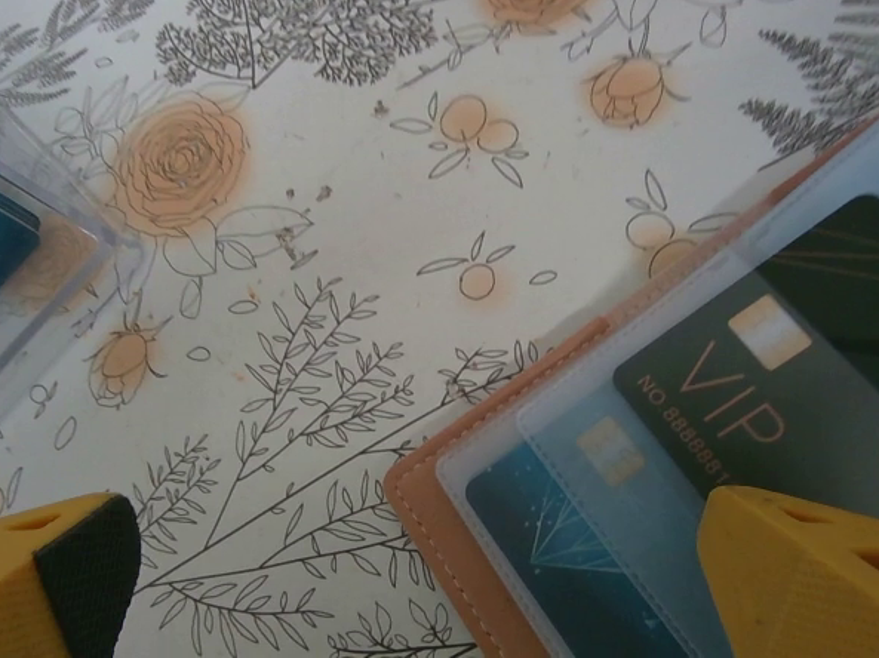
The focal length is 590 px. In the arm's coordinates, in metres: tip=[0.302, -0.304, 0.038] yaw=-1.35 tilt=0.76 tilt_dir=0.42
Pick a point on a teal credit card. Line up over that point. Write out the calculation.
Teal credit card: at (566, 562)
Going straight down, the gripper lands at: (442, 510)
Error right in the image ≈ 0.024 m
Error up in the image ≈ -0.009 m
Image right, in the arm's axes = (cos(yaw), sin(yaw)) = (cos(-1.35), sin(-1.35)) = (0.219, -0.976)
Image up, in the arm's axes = (-sin(yaw), cos(yaw)) = (0.976, 0.219)
Move = error right * image right + error up * image up = 0.024 * (0.219, -0.976) + (-0.009) * (0.976, 0.219) = (-0.004, -0.025) m
New position = tip + move = (0.302, -0.304) + (-0.004, -0.025) = (0.298, -0.329) m
Distance to move = sqrt((-0.004)^2 + (-0.025)^2) = 0.025 m
Lined up already (within 0.02 m)? 0.025 >= 0.02, so no
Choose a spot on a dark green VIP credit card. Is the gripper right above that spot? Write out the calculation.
Dark green VIP credit card: at (767, 347)
Going straight down, the gripper lands at: (442, 510)
Error right in the image ≈ 0.060 m
Error up in the image ≈ 0.027 m
Image right, in the arm's axes = (cos(yaw), sin(yaw)) = (cos(-1.35), sin(-1.35)) = (0.219, -0.976)
Image up, in the arm's axes = (-sin(yaw), cos(yaw)) = (0.976, 0.219)
Move = error right * image right + error up * image up = 0.060 * (0.219, -0.976) + 0.027 * (0.976, 0.219) = (0.039, -0.053) m
New position = tip + move = (0.302, -0.304) + (0.039, -0.053) = (0.341, -0.357) m
Distance to move = sqrt(0.039^2 + (-0.053)^2) = 0.066 m
Lined up (within 0.02 m)? 0.066 >= 0.02, so no
